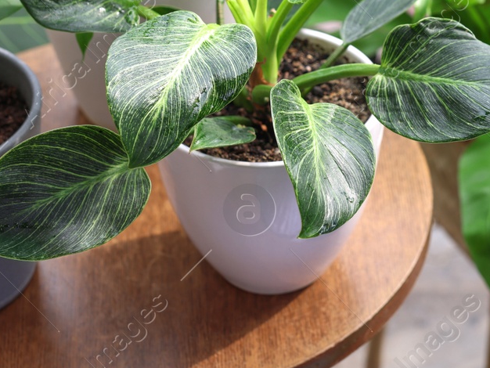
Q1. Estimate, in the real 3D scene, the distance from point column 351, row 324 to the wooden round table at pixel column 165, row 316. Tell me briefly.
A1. Roughly 11.0 cm in a straight line.

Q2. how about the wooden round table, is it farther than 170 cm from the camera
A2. no

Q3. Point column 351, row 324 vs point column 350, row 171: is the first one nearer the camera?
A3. no

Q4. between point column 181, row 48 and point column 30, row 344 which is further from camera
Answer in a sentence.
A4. Point column 30, row 344 is deeper.

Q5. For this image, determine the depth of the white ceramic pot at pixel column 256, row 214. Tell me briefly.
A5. 76.3 cm or so.

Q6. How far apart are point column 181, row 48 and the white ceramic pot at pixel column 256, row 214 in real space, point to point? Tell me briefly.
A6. Roughly 12.4 cm.

